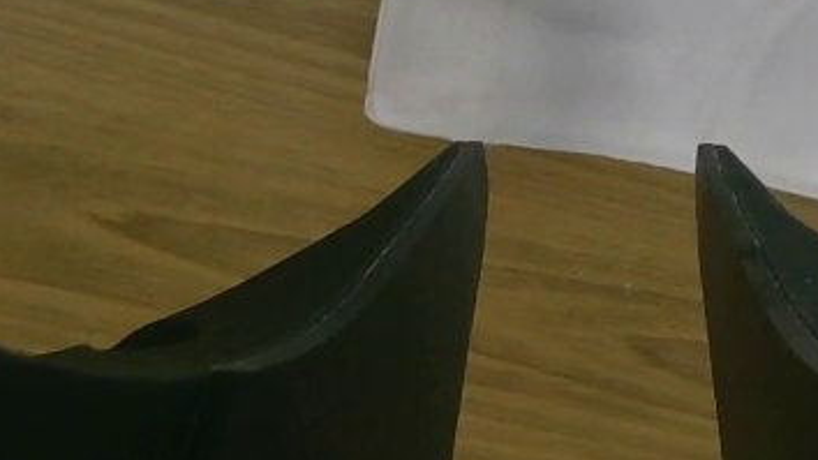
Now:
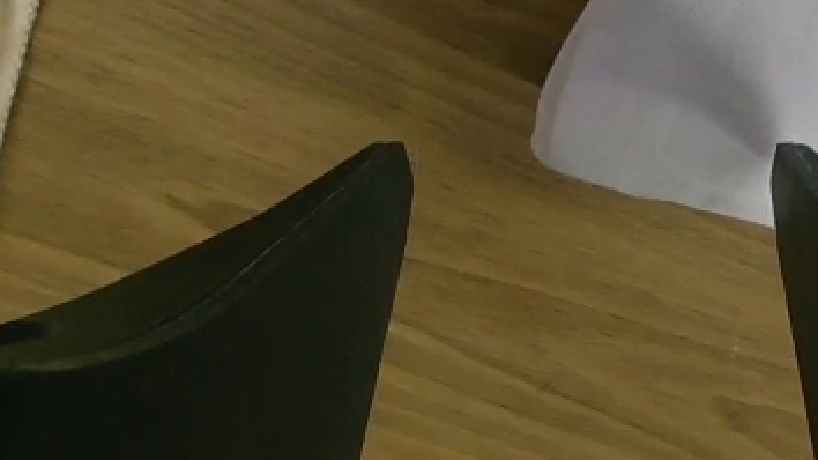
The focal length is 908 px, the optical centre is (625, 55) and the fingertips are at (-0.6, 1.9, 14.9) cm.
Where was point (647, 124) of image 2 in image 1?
[466, 76]
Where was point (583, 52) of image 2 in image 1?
[392, 21]
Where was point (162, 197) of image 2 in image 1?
[87, 217]
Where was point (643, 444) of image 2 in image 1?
[574, 393]
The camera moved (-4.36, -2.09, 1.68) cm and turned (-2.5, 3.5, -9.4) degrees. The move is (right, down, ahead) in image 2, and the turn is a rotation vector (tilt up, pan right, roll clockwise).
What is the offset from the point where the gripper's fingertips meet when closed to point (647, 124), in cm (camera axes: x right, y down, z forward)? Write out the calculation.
In image 1: (466, 76)
Lens distortion: small
Corrected for the turn = (466, 76) rotated by (2.5, -3.5, 9.4) degrees = (410, 5)
Shift in x = 410 − 647 = -237 px
Pixels from centre = 410 − 625 = -215 px
Depth = (focal length × move right − pixels from centre × move ahead) ÷ shift = (908 × (-4.36) − (-215) × 1.68) ÷ (-237) = (-3958.88 − (-361.2)) ÷ (-237) = -3597.68 ÷ (-237) = 15.2 cm
Right of the camera = (x − centre x) × depth ÷ focal length = (647 − 625) × 15.2 ÷ 908 = 0.4 cm
Down from the camera = (y − centre y) × depth ÷ focal length = (124 − 55) × 15.2 ÷ 908 = 1.2 cm
Offset = (right, down, depth) − fingertips = (0.4, 1.2, 15.2) − (-0.6, 1.9, 14.9) = (1.0, -0.7, 0.3) cm
Between the fingers? maybe
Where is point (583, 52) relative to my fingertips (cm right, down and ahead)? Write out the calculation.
In image 1: (392, 21)
Lens distortion: small
Corrected for the turn = (392, 21) rotated by (2.5, -3.5, 9.4) degrees = (343, -63)
Shift in x = 343 − 583 = -240 px
Pixels from centre = 343 − 625 = -282 px
Depth = (focal length × move right − pixels from centre × move ahead) ÷ shift = (908 × (-4.36) − (-282) × 1.68) ÷ (-240) = (-3958.88 − (-473.76)) ÷ (-240) = -3485.12 ÷ (-240) = 14.5 cm
Right of the camera = (x − centre x) × depth ÷ focal length = (583 − 625) × 14.5 ÷ 908 = -0.7 cm
Down from the camera = (y − centre y) × depth ÷ focal length = (52 − 55) × 14.5 ÷ 908 = 0.0 cm
Offset = (right, down, depth) − fingertips = (-0.7, 0.0, 14.5) − (-0.6, 1.9, 14.9) = (-0.1, -1.9, -0.4) cm
Between the fingers? maybe
